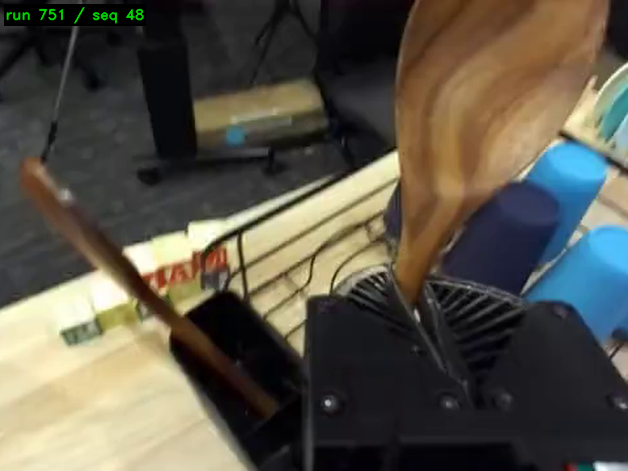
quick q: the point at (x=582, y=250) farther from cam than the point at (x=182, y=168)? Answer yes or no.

No

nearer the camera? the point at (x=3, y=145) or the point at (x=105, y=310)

The point at (x=105, y=310)

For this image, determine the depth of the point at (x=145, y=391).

37.5 cm

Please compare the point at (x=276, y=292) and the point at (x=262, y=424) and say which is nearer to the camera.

The point at (x=262, y=424)

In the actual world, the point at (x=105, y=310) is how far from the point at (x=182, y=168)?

151.6 cm

